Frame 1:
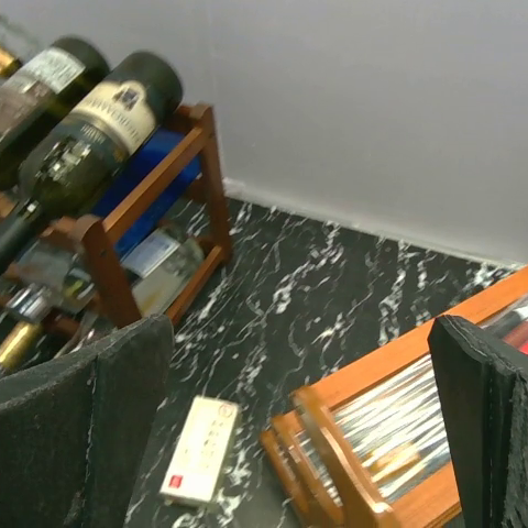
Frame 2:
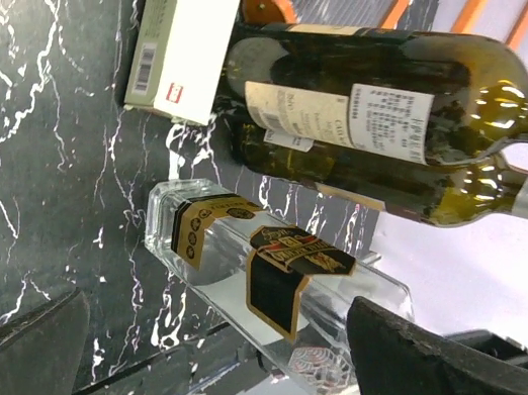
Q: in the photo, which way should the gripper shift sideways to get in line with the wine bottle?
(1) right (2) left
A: (1) right
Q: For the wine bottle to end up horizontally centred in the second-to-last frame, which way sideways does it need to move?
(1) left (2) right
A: (2) right
